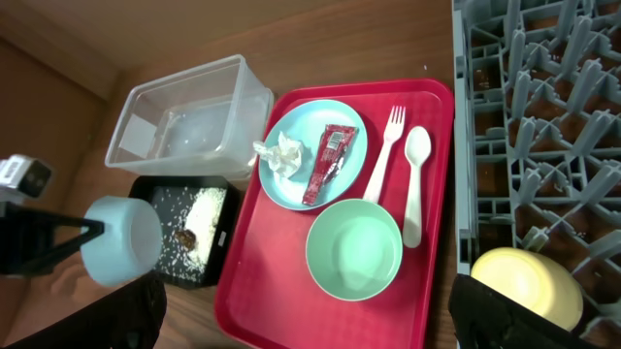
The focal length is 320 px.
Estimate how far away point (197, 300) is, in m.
0.511
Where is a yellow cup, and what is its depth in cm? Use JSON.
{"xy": [518, 271], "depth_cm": 23.8}
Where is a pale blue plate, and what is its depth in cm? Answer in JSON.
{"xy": [303, 124], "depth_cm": 53.5}
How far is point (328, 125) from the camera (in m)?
0.502
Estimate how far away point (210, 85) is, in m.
0.615
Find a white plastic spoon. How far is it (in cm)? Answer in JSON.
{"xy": [419, 142], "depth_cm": 42.1}
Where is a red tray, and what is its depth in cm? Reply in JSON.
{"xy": [277, 311], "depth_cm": 43.7}
